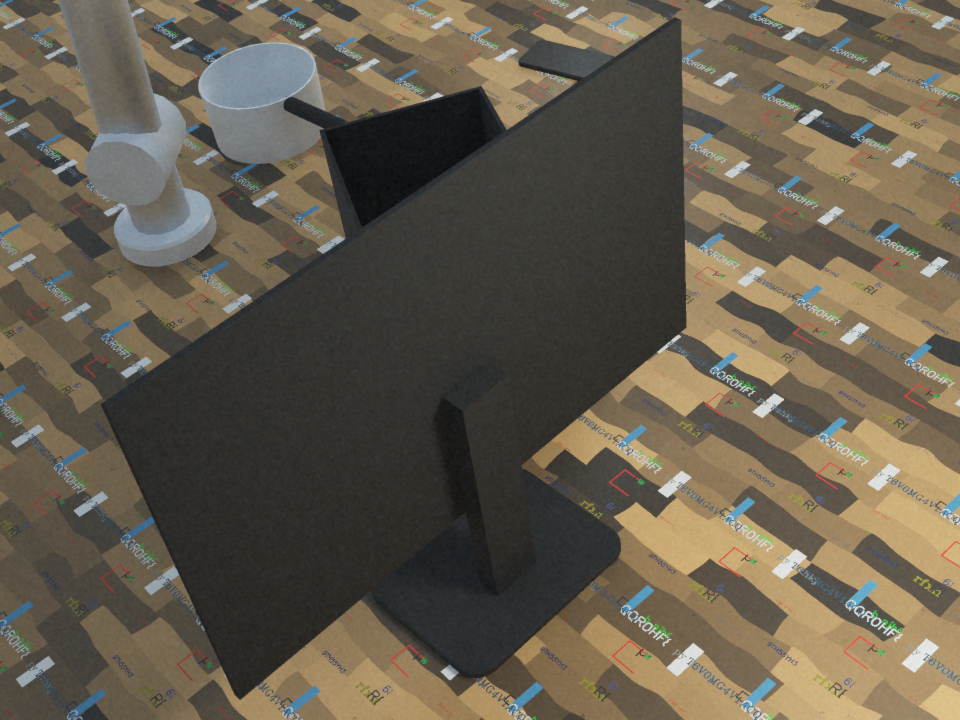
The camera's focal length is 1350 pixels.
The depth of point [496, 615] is 132 centimetres.
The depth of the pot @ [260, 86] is 202 centimetres.
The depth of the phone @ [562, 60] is 201 centimetres.
